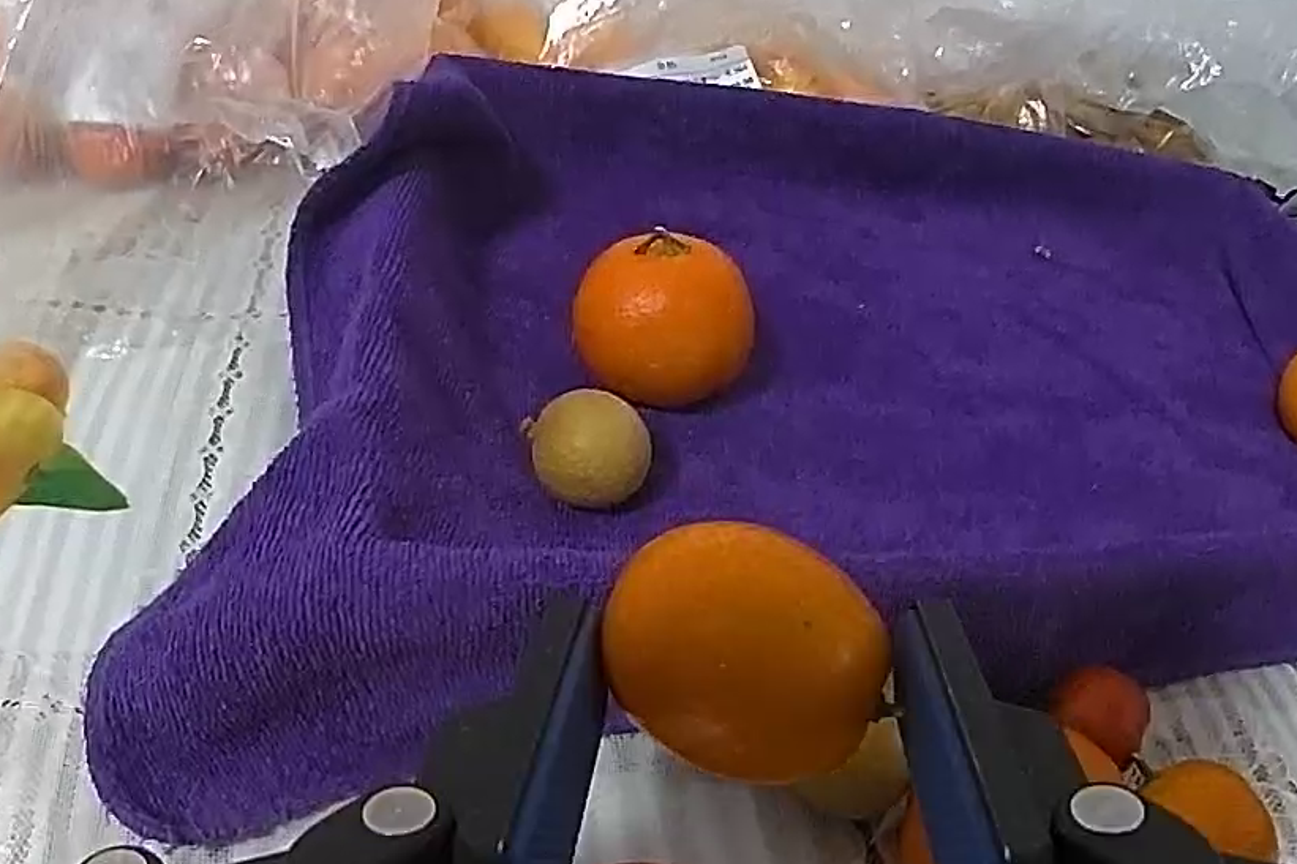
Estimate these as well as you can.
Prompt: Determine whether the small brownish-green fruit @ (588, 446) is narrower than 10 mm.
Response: No

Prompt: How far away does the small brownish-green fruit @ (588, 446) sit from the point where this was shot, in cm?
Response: 19.0 cm

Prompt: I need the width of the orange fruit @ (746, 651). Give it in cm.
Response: 3.5 cm

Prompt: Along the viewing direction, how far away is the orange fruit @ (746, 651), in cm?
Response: 10.8 cm

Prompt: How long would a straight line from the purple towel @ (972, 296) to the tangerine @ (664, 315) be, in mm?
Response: 129 mm

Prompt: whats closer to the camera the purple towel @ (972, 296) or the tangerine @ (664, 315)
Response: The tangerine

